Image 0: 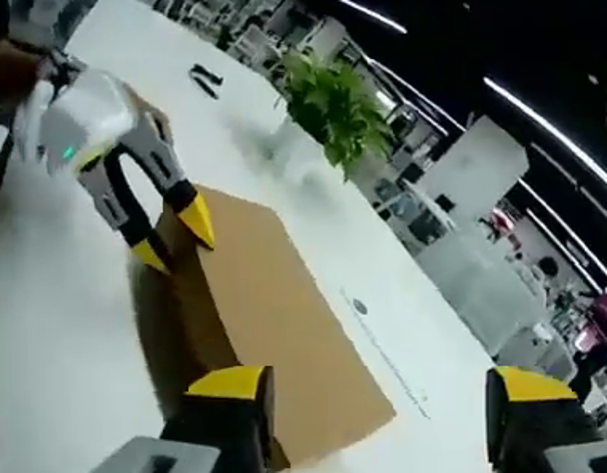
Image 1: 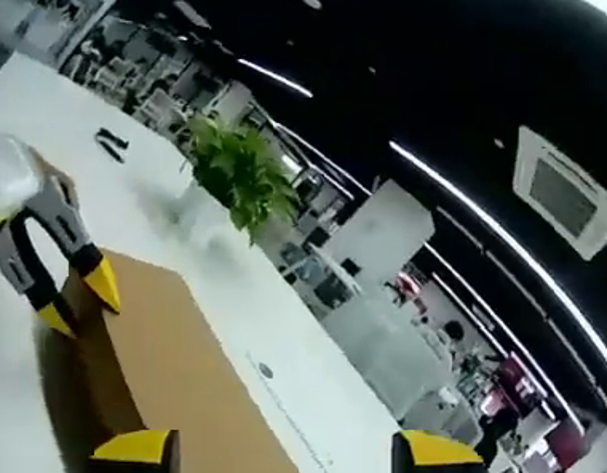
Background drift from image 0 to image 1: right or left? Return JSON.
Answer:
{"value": "left"}
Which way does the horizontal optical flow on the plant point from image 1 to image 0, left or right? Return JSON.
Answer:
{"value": "right"}
